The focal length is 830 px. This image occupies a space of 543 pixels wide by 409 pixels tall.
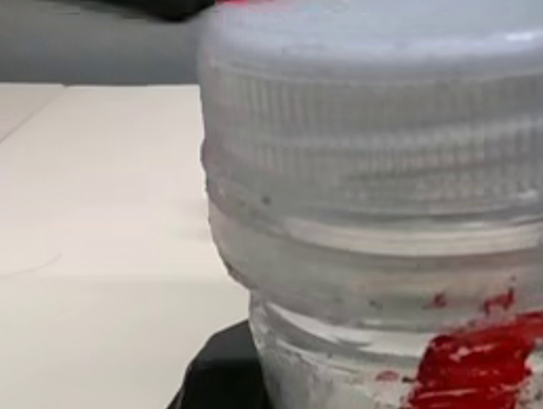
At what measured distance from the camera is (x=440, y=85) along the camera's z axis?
52mm

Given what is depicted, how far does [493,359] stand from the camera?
5.9 cm

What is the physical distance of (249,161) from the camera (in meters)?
0.06

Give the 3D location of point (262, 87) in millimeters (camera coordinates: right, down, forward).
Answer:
(-1, -8, 57)

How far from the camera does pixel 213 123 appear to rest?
0.205 feet

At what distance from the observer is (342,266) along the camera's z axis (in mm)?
59

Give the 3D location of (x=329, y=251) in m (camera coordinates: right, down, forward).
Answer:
(0.004, 0.003, 0.058)

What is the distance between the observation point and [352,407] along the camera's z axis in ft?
0.21

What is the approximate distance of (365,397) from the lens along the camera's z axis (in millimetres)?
63

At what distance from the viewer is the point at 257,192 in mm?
60

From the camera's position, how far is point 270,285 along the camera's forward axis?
2.50 inches
